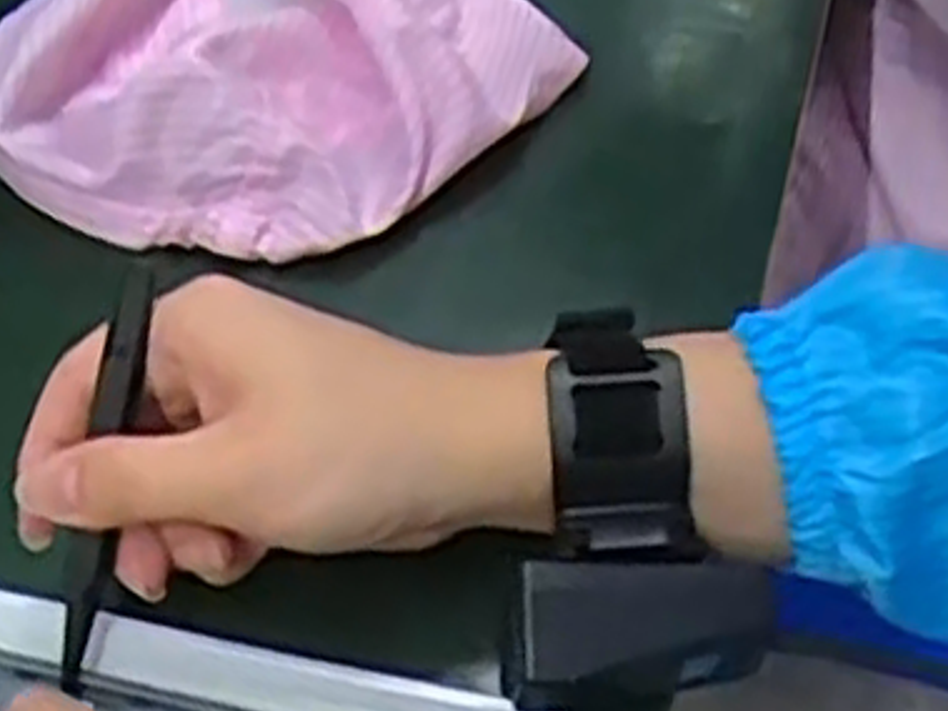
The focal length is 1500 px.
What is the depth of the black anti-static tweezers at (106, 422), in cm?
38.6
